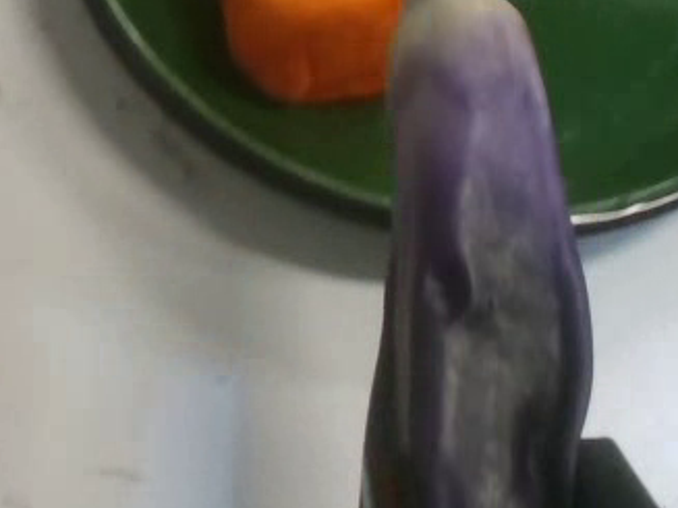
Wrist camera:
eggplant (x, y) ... (484, 351)
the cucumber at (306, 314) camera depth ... cucumber not visible
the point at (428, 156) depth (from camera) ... 7 in
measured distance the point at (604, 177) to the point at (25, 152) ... 6 in
